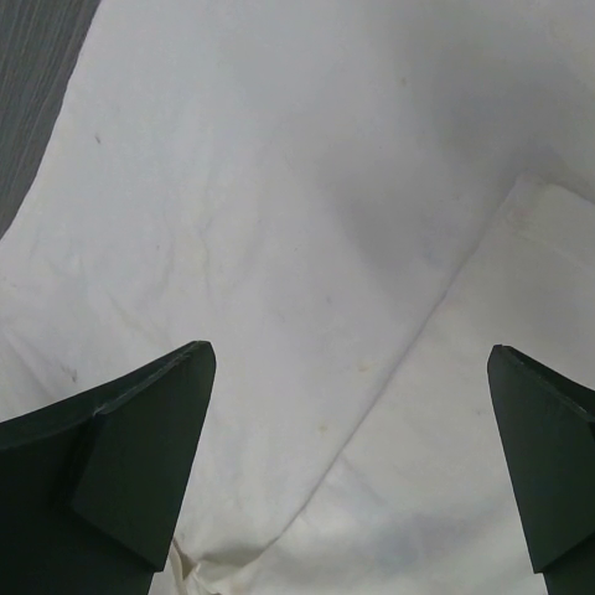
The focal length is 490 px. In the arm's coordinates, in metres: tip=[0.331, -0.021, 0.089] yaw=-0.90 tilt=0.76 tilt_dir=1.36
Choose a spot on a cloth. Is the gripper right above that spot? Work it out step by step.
Cloth: at (273, 179)
Spot straight below the gripper: (438, 294)
Error right in the image ≈ -0.087 m
Error up in the image ≈ 0.045 m
Image right, in the arm's axes = (cos(yaw), sin(yaw)) = (cos(-0.90), sin(-0.90)) = (0.622, -0.783)
Image up, in the arm's axes = (-sin(yaw), cos(yaw)) = (0.783, 0.622)
Move = error right · image right + error up · image up = -0.087 · (0.622, -0.783) + 0.045 · (0.783, 0.622) = (-0.019, 0.096) m
Goal = tip + move = (0.331, -0.021) + (-0.019, 0.096) = (0.312, 0.075) m
Distance to move = √((-0.019)² + 0.096²) = 0.098 m
Lined up (within 0.02 m)? 0.098 ≥ 0.02, so no
